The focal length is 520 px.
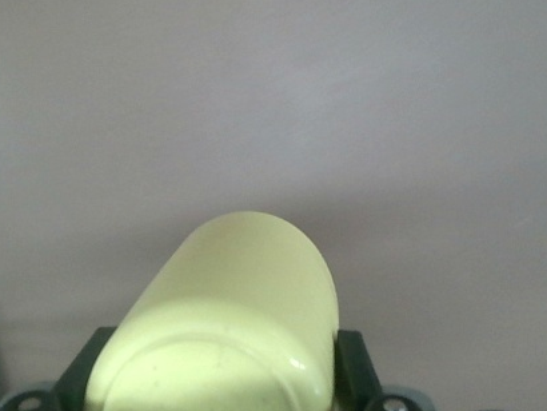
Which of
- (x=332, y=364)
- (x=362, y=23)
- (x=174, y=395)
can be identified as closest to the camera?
(x=174, y=395)

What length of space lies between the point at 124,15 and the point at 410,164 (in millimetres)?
225

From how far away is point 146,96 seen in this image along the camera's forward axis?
357 mm

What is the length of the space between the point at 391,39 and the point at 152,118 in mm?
174

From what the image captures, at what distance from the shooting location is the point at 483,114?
1.149 ft

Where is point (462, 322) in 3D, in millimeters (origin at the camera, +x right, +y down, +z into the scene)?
(131, 81, 367)

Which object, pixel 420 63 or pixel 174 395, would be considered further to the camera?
pixel 420 63

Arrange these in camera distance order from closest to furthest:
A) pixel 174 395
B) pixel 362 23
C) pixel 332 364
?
1. pixel 174 395
2. pixel 332 364
3. pixel 362 23

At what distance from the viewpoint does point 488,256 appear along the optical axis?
0.361 metres

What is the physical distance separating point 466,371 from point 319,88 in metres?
0.222

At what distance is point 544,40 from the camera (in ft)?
1.127

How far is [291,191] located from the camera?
0.361 meters

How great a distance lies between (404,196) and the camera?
35.9 centimetres

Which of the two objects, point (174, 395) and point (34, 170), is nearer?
point (174, 395)

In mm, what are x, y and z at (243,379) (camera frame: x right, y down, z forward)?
(-6, 36, 111)

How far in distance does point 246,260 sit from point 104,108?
25.5 centimetres

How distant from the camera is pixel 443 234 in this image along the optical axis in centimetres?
36.1

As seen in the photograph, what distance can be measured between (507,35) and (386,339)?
0.226 m

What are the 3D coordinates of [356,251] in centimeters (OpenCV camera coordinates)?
(5.8, 3.1, 36.4)

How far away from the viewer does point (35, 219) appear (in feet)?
1.213

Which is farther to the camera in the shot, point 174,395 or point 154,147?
point 154,147

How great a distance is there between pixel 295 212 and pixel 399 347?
119 mm

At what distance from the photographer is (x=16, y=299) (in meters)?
0.377
